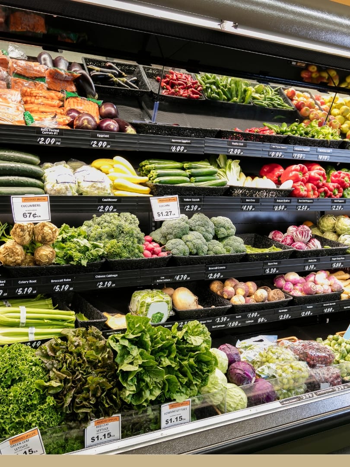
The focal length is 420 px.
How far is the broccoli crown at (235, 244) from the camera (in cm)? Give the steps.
Opposite edges: (222, 244), (244, 244)
True size ≈ 17.3 cm
Size in the image = 244 - 222 = 22 px
Distance = focal length · true size / size in the image = 420 · 17.3 / 22 = 330.3 cm
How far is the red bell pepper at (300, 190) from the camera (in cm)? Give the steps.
Opposite edges: (291, 192), (307, 191)
True size ≈ 13.5 cm
Size in the image = √((307 - 291)² + (192 - 191)²) = 16 px
Distance = focal length · true size / size in the image = 420 · 13.5 / 16 = 354.4 cm
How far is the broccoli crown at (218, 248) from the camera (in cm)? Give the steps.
Opposite edges: (207, 252), (226, 252)
True size ≈ 14.4 cm
Size in the image = 226 - 207 = 19 px
Distance = focal length · true size / size in the image = 420 · 14.4 / 19 = 318.3 cm
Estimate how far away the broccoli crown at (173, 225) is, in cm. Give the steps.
Opposite edges: (160, 228), (188, 218)
True size ≈ 21.7 cm
Size in the image = √((188 - 160)² + (228 - 218)²) = 30 px
Distance = focal length · true size / size in the image = 420 · 21.7 / 30 = 303.8 cm
